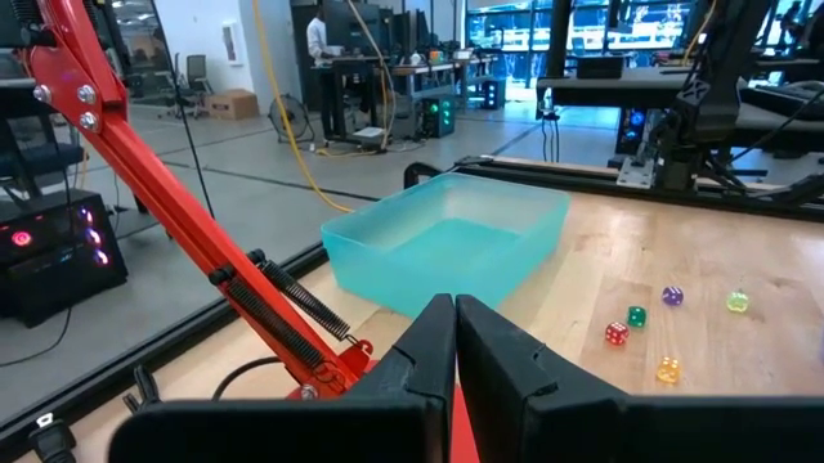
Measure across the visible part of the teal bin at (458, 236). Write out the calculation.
Real span ≈ 26.8 cm
Edge pixels: (329, 256), (561, 230)
Span in pixels = sqrt((561 - 329)^2 + (256 - 230)^2) = 233 px
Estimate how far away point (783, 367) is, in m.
0.321
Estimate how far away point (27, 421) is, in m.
0.270
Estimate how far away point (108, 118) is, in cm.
21.1
